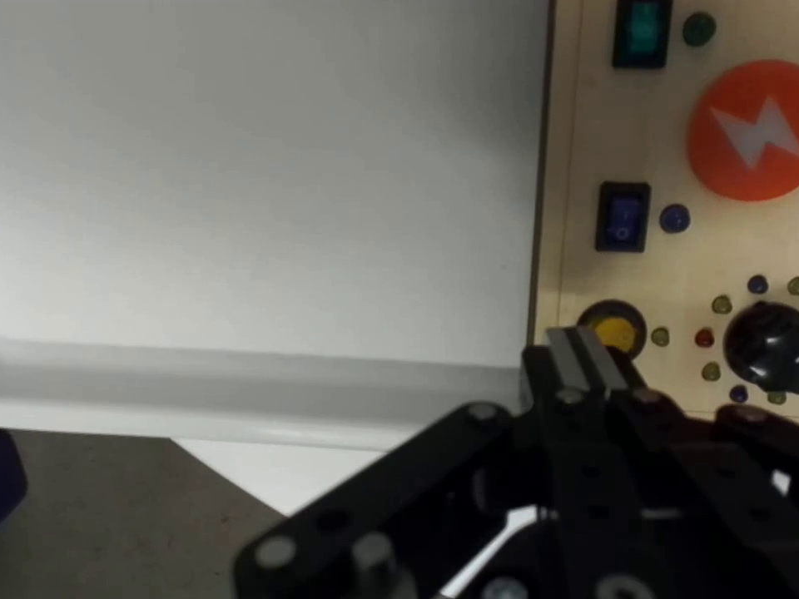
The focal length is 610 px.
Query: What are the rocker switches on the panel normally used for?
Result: turning something on or off
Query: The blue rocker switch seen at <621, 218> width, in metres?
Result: 0.016 meters
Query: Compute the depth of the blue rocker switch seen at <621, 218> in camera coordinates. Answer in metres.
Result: 0.191 meters
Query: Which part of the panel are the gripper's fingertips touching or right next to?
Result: the yellow round button
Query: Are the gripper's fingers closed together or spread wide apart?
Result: The gripper's fingers are closed together.
